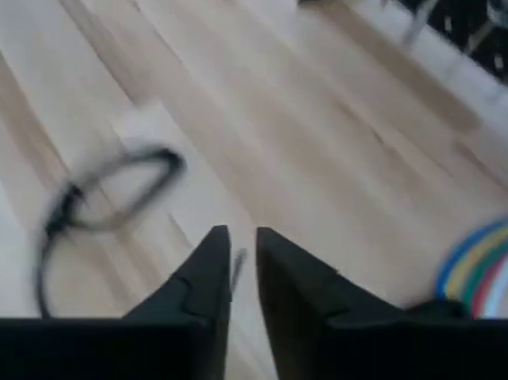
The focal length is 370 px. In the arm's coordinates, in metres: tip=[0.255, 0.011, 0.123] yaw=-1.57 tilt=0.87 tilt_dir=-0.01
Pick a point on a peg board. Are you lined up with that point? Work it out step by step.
Peg board: pixel (457, 17)
Spot straight below the gripper: (224, 316)
Gap right in the picture ~ 0.187 m
Gap up in the picture ~ 0.222 m
Picture right, in the arm's axes = (cos(yaw), sin(yaw)) = (cos(-1.57), sin(-1.57)) = (0.001, -1.000)
Picture up, in the arm's axes = (-sin(yaw), cos(yaw)) = (1.000, 0.001)
Move = gap right * picture right + gap up * picture up = 0.187 * (0.001, -1.000) + 0.222 * (1.000, 0.001) = (0.222, -0.187) m
Target = tip + move = (0.255, 0.011) + (0.222, -0.187) = (0.477, -0.176) m
Distance to move = sqrt(0.222**2 + (-0.187)**2) = 0.290 m
Lined up (within 0.02 m)? 0.290 >= 0.02, so no
